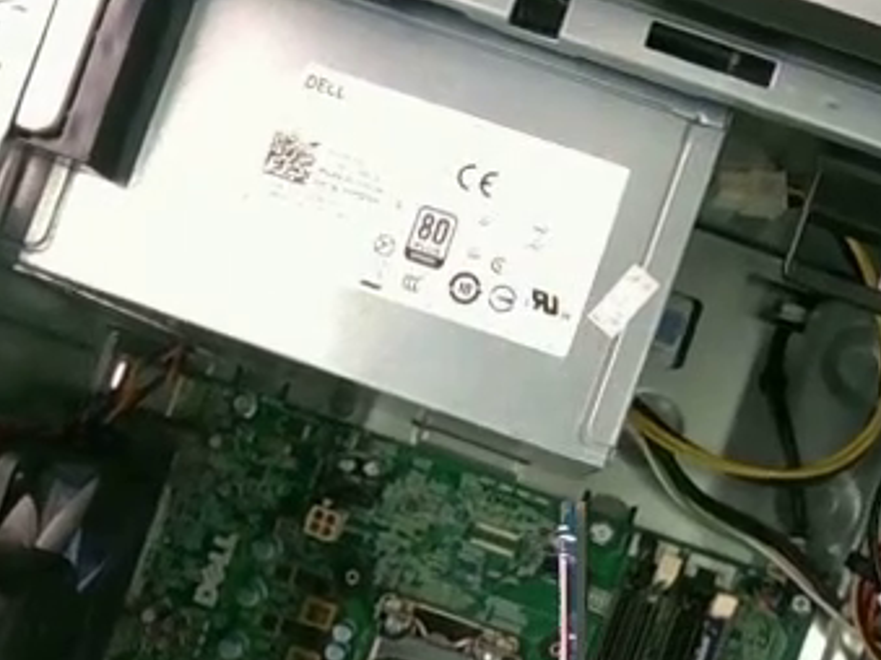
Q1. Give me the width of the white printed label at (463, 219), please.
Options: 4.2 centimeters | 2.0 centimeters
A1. 4.2 centimeters

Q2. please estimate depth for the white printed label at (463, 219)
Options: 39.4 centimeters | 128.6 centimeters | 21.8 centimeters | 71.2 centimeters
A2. 21.8 centimeters

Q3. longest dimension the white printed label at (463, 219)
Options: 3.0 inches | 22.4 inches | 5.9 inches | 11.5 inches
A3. 3.0 inches

